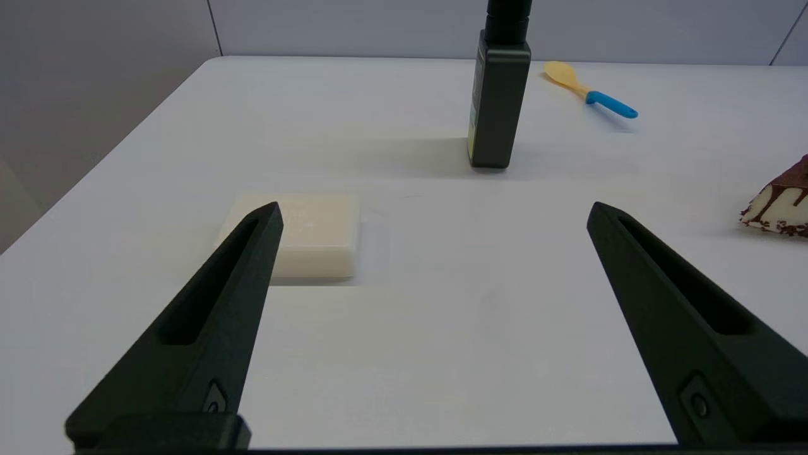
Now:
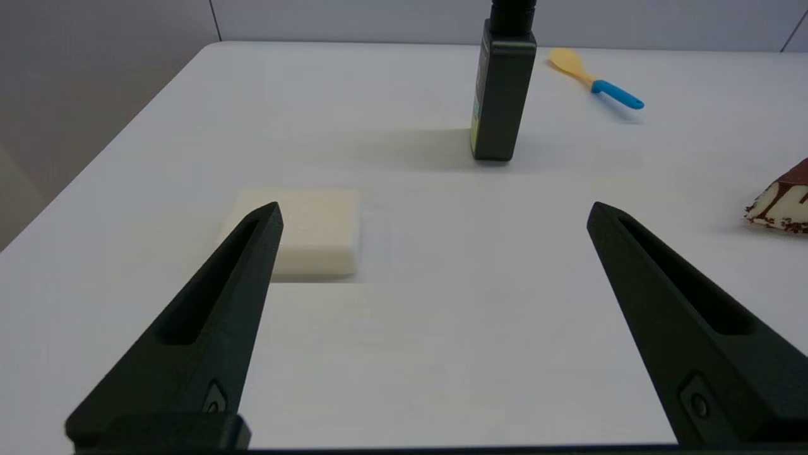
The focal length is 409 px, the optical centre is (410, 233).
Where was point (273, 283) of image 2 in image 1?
[272, 285]
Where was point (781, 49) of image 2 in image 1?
[770, 62]
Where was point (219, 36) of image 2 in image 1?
[221, 51]
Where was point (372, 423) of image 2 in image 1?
[371, 424]
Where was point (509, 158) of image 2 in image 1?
[505, 165]
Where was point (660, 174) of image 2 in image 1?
[655, 180]
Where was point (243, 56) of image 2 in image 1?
[244, 69]
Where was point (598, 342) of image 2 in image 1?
[598, 343]
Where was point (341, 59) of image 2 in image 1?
[340, 72]
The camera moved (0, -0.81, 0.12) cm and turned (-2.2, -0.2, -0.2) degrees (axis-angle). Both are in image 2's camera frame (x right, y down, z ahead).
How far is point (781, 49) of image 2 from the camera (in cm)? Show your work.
In image 1: (770, 62)
Lens distortion: small
Corrected for the turn = (770, 62) rotated by (2.2, 0.2, 0.2) degrees = (779, 44)
Disparity in y = 44 - 49 = -5 px, too small to triangulate
Depth ≈ 58.9 cm
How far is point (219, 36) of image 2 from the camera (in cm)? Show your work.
In image 1: (221, 51)
Lens distortion: small
Corrected for the turn = (221, 51) rotated by (2.2, 0.2, 0.2) degrees = (220, 31)
Disparity in y = 31 - 36 = -5 px, too small to triangulate
Depth ≈ 57.1 cm
